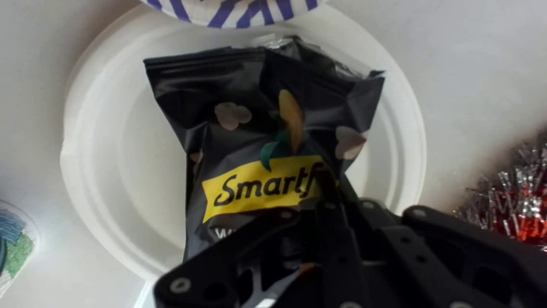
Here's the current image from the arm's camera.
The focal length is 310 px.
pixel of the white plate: x=145, y=175
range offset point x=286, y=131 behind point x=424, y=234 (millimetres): 25
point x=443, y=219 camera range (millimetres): 115
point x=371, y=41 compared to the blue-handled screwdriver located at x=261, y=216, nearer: Not in the image
